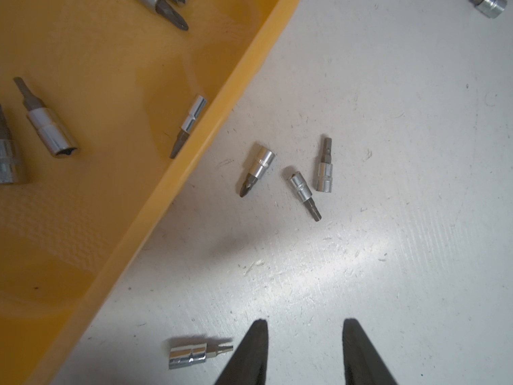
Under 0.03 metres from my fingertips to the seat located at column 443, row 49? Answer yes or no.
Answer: The camera can't see the seat from here.
